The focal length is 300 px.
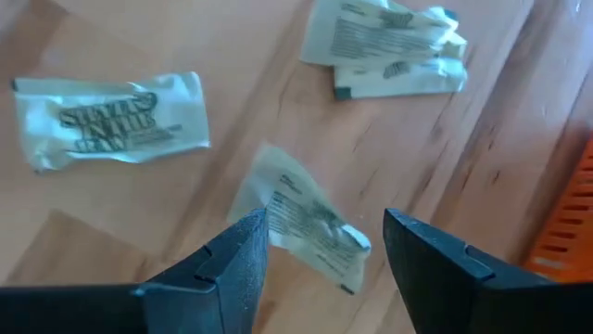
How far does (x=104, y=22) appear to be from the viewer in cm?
11.0

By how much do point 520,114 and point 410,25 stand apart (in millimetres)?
76

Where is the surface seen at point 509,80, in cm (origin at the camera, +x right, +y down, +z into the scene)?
(10.3, -4.3, 14.7)

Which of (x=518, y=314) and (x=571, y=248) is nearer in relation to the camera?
(x=518, y=314)

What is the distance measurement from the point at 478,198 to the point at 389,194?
0.151ft

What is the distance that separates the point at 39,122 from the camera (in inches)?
4.03

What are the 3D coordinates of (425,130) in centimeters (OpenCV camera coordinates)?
(5.7, -1.7, 13.6)

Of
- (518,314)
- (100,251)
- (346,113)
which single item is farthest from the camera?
(346,113)

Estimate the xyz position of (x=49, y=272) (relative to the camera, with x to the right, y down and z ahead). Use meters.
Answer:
(-0.087, 0.036, 0.103)

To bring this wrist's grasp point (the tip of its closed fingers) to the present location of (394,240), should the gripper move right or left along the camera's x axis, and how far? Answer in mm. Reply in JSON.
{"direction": "right", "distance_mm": 19}

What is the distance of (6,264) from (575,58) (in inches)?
10.45

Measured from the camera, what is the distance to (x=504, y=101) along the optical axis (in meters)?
0.146

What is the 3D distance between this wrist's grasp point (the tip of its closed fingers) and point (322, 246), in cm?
1.7

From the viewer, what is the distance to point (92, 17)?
0.358ft

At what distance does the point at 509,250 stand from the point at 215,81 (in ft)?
0.506

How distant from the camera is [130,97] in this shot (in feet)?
0.358

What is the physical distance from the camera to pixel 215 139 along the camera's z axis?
11.7 cm

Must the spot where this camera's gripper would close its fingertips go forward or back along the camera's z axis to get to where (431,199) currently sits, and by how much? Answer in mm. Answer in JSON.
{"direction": "forward", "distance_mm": 26}

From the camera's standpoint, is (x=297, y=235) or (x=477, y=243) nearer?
(x=297, y=235)

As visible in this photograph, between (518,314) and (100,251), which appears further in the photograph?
(100,251)

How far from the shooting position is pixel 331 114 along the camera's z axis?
0.417 ft

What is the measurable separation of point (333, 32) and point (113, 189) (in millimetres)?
104

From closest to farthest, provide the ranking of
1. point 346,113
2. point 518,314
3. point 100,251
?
point 518,314 → point 100,251 → point 346,113

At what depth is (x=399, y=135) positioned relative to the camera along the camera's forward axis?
0.437 ft

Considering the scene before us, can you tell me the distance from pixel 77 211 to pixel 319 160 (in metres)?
0.091

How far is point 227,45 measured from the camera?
0.391 ft

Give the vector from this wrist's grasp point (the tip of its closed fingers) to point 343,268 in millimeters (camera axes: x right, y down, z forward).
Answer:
(7, 23, 15)
